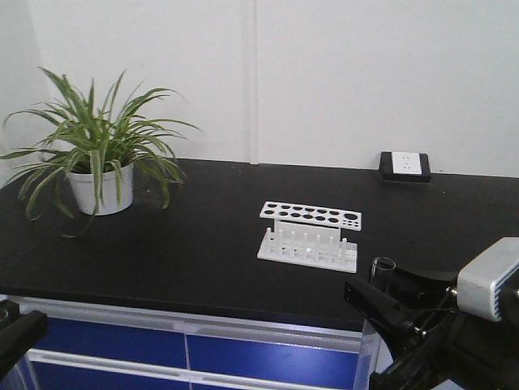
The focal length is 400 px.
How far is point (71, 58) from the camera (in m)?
1.403
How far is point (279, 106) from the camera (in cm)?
135.0
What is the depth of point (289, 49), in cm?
126.7
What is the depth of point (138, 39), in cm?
133.3
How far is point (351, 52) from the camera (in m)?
1.251
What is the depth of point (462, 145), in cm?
131.0
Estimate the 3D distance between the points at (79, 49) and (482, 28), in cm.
128.8
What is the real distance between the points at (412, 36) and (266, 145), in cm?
56.8
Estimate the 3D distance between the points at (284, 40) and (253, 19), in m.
0.116
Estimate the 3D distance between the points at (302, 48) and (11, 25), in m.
0.879
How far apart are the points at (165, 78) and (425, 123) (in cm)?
88.8
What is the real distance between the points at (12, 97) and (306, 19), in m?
0.925
